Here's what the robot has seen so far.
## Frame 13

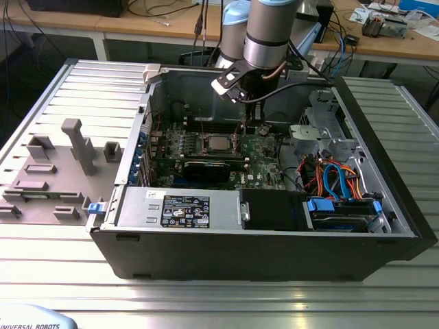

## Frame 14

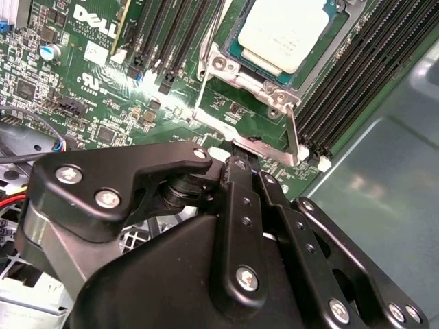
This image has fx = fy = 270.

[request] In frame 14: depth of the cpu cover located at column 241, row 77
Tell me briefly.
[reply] Looks like 17.5 centimeters.
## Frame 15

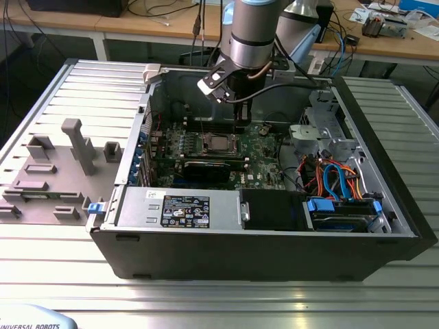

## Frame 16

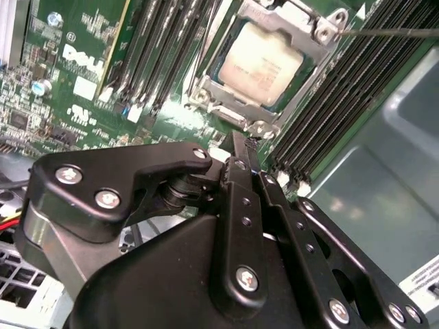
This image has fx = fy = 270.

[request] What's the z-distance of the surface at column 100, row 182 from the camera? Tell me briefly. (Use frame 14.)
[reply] Roughly 7.2 centimeters from the viewpoint.
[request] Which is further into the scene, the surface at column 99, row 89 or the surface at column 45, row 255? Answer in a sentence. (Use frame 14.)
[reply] The surface at column 99, row 89 is deeper.
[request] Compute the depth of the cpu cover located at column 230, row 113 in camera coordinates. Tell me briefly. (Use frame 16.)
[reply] Maybe 18.6 centimeters.
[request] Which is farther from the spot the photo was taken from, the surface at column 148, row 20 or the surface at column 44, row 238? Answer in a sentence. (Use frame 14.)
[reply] That would be the surface at column 148, row 20.
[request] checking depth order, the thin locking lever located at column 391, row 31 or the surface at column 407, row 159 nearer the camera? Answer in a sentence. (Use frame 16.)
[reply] That's the thin locking lever located at column 391, row 31.
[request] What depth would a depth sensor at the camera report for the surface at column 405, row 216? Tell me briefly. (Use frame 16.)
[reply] 14.3 centimeters.
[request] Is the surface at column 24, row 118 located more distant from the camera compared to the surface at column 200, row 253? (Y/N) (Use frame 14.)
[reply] Y
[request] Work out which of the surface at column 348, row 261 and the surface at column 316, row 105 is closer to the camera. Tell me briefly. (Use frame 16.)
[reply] Closer: the surface at column 348, row 261
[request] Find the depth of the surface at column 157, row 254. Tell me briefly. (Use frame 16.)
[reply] Estimated at 6.6 centimeters.
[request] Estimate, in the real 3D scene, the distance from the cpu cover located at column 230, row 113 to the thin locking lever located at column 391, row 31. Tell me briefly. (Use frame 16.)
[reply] 9.9 centimeters
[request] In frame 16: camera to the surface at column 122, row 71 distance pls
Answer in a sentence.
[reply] I'd say 17.0 centimeters.
